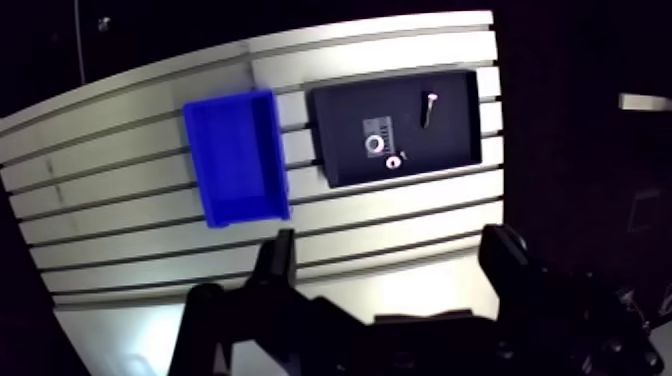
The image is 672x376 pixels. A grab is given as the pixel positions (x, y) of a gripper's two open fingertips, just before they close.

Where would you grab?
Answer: [[186, 156], [221, 153]]

